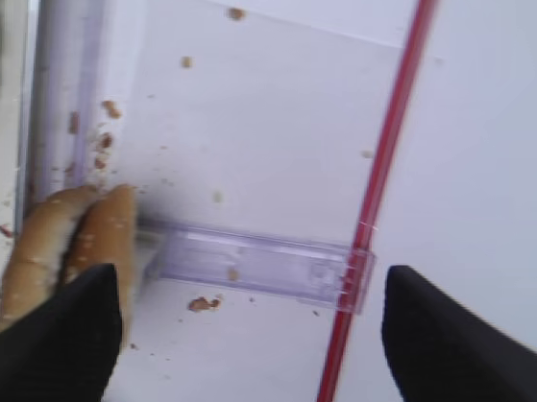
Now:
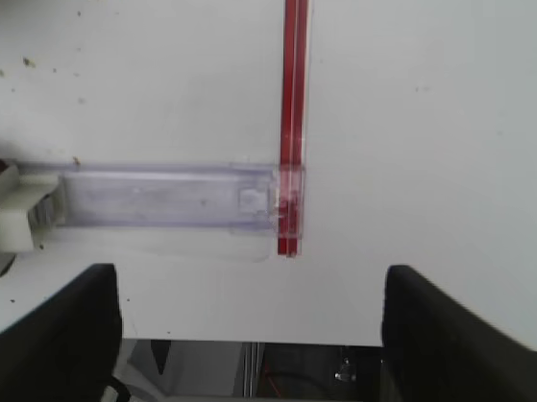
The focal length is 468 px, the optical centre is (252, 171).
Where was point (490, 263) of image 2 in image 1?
out of view
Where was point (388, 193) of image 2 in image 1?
out of view
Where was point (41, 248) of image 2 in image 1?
out of view
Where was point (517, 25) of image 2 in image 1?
hidden
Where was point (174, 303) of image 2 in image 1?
out of view
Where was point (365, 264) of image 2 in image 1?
out of view
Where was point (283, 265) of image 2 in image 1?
out of view
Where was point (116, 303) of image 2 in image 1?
on the gripper
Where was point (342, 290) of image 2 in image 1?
out of view
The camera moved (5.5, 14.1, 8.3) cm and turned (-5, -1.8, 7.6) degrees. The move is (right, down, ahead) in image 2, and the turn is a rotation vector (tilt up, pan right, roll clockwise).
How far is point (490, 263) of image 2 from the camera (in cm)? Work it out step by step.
In image 1: out of view, so can't triangulate
Depth by eye ≈ 24.3 cm
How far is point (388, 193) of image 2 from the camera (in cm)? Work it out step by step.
In image 1: out of view, so can't triangulate
Depth by eye ≈ 23.2 cm
